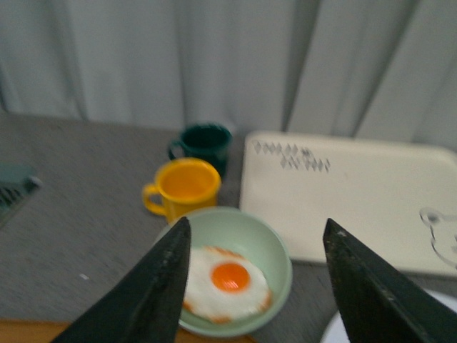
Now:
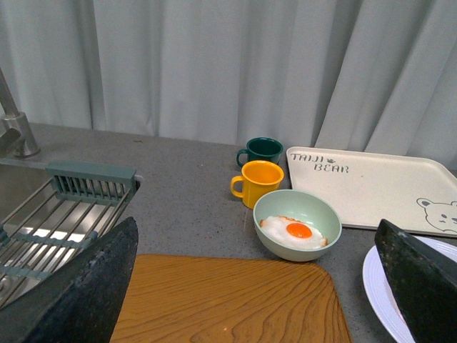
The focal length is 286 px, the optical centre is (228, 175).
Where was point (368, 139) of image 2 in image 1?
[361, 119]
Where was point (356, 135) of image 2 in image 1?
[344, 114]
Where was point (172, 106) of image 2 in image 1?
[94, 79]
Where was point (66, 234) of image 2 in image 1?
out of view
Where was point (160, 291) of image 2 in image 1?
out of view
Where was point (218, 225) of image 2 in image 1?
[118, 260]
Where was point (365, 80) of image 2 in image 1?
[353, 36]
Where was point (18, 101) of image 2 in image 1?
out of view
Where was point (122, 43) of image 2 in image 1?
out of view
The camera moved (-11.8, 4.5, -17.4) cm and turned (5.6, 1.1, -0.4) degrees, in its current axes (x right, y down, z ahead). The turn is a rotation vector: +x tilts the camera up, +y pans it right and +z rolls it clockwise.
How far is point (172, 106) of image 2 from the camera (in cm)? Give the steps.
Same point in image 1: (94, 79)
Lens distortion: small
With the camera's turn undone = (94, 79) rotated by (-5.6, -1.1, 0.4) degrees = (92, 108)
Shift in x = 92 - 172 = -80 px
Pixels from centre = 92 - 228 = -136 px
Depth = (focal length * move right - pixels from centre * move ahead) / shift = (286 * (-11.8) - (-136) * (-17.4)) / (-80) = (-3374.8 - 2366.4) / (-80) = -5741.2 / (-80) = 71.8 cm
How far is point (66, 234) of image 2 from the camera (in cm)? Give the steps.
Same point in image 1: out of view, so can't triangulate
Depth ~ 53.7 cm
